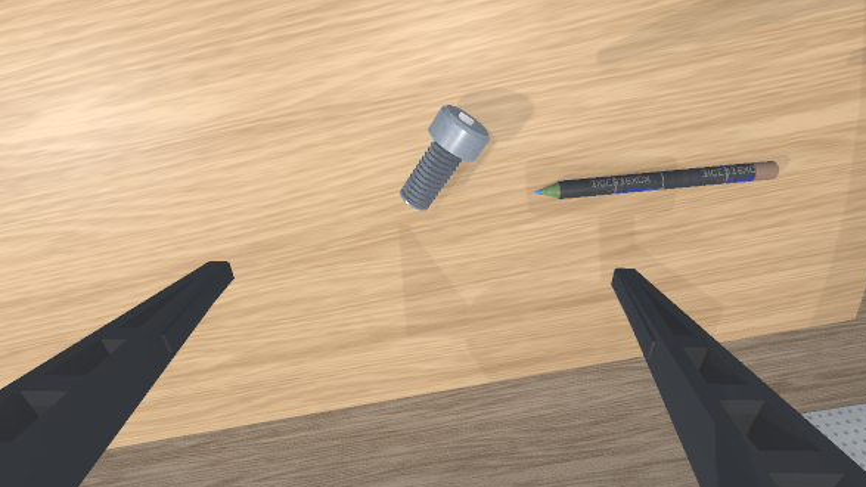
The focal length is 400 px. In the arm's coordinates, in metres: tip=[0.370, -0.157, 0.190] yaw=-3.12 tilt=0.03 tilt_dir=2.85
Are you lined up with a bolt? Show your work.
Bolt: pixel (444, 155)
Spot straight below the gripper: (438, 145)
Gap right in the image ~ 0.003 m
Gap up in the image ~ -0.003 m
Image right, in the arm's axes = (cos(yaw), sin(yaw)) = (cos(-3.12), sin(-3.12)) = (-1.000, -0.022)
Image up, in the arm's axes = (-sin(yaw), cos(yaw)) = (0.022, -1.000)
Move = gap right * image right + gap up * image up = 0.003 * (-1.000, -0.022) + (-0.003) * (0.022, -1.000) = (-0.003, 0.003) m
Target = tip + move = (0.370, -0.157) + (-0.003, 0.003) = (0.367, -0.154) m
Distance to move = sqrt((-0.003)**2 + 0.003**2) = 0.004 m
Lined up (within 0.02 m)? 0.004 < 0.02, so yes
